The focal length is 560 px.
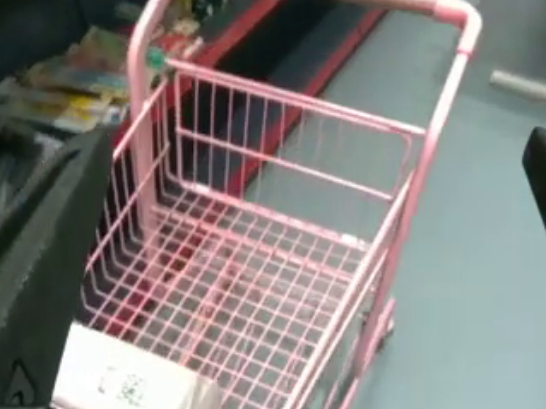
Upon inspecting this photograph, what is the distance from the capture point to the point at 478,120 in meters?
1.764

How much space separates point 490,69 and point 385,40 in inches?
14.61

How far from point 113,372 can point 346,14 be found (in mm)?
1595

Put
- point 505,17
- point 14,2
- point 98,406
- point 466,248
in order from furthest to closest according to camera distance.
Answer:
point 505,17, point 466,248, point 14,2, point 98,406

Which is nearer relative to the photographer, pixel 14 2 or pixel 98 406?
pixel 98 406

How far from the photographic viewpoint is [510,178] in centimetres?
163.3

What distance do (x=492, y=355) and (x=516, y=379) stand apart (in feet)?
0.225

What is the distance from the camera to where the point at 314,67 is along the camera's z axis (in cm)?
172.1

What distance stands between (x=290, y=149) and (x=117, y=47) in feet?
2.157

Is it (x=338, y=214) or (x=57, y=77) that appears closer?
(x=57, y=77)

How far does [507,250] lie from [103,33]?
1138mm

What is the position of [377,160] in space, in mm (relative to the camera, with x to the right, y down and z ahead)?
(309, -134, 1701)

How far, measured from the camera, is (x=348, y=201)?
1606 mm

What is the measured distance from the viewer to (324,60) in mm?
1746

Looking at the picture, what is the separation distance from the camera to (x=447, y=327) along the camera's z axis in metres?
1.372

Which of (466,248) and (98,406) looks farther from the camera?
(466,248)

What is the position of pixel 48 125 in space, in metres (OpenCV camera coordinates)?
(-0.424, -0.148, 1.052)

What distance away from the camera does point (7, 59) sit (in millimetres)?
1105

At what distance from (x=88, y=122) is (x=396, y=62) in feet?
4.012

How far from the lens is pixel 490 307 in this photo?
1.403m

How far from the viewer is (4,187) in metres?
0.950

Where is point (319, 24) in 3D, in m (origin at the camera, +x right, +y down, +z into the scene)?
(0.148, -0.594, 1.839)

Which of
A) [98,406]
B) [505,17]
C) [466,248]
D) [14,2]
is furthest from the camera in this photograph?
[505,17]
